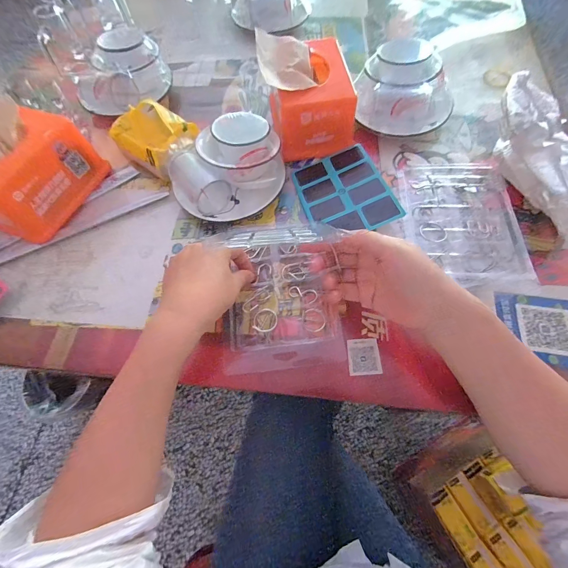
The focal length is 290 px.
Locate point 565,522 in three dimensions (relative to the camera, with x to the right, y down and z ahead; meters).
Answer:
(0.228, 0.193, 0.236)

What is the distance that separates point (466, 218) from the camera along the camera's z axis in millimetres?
358

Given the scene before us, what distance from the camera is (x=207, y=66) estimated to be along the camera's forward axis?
0.55 m

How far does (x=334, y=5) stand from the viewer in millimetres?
619

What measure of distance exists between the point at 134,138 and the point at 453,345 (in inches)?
19.41

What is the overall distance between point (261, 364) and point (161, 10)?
812 millimetres

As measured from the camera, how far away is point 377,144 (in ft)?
1.48

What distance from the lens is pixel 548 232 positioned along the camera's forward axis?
1.220 feet

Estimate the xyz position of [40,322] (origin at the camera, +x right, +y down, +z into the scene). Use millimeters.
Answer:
(-304, 47, 364)

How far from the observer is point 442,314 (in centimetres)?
25.8

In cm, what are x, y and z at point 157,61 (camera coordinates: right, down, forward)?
(-21.5, -37.8, 49.7)

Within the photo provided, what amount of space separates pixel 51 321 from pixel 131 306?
10.0cm

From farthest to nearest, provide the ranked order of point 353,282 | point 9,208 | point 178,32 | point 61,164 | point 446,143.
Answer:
point 178,32 → point 446,143 → point 61,164 → point 9,208 → point 353,282

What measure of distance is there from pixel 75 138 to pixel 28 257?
0.578 ft

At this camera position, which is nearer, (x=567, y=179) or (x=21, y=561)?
(x=21, y=561)

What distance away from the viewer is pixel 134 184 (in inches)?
17.69

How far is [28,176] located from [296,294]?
36.8 cm

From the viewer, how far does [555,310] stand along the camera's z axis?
339 millimetres

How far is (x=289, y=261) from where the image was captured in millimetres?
372

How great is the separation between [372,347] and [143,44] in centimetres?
60.2

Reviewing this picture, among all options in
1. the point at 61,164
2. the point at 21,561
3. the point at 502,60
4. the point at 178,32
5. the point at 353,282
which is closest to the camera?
the point at 21,561

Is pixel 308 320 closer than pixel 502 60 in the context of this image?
Yes

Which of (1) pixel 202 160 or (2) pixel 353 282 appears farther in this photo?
(1) pixel 202 160
